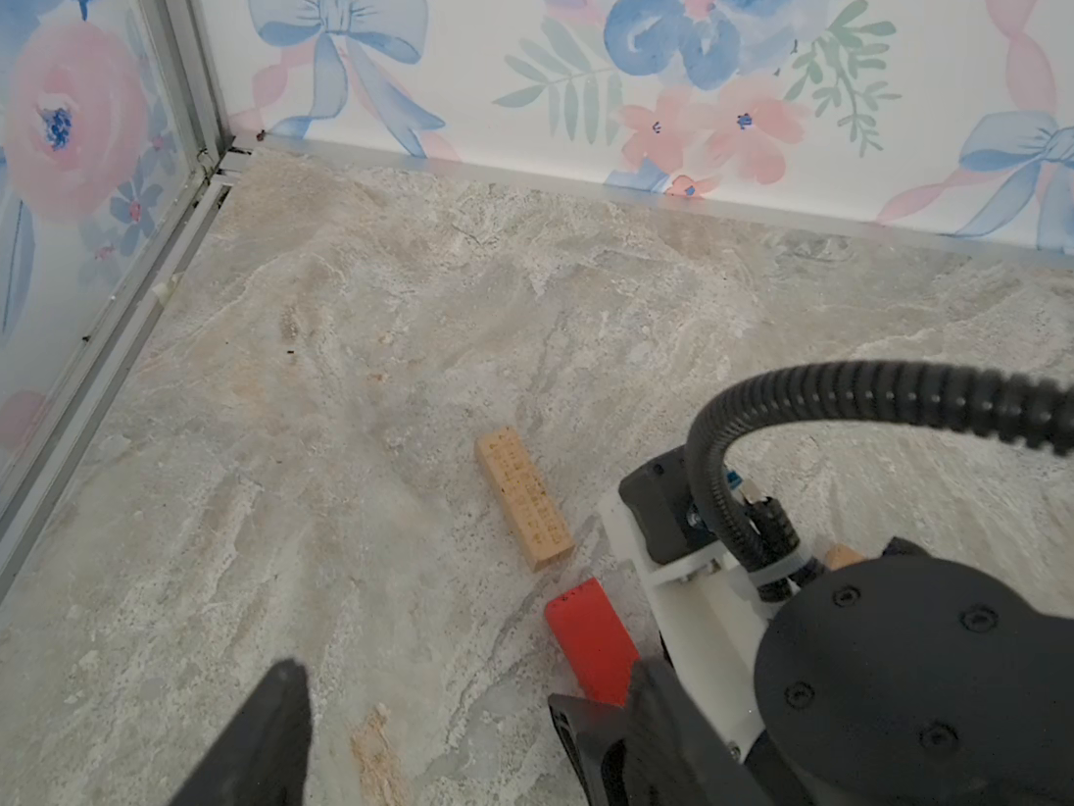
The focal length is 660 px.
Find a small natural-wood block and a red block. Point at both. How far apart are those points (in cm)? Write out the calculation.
Small natural-wood block: at (508, 465), depth ≈ 36.8 cm
Red block: at (599, 649), depth ≈ 31.3 cm
Offset across the image ≈ 8.0 cm
Depth offset = 36.8 - 31.3 = 5.5 cm
Total distance = √(offset across the image² + depth offset²) = √(8.0² + 5.5²) = 9.7 cm
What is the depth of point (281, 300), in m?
0.450
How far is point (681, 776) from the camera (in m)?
0.072
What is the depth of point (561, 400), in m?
0.414
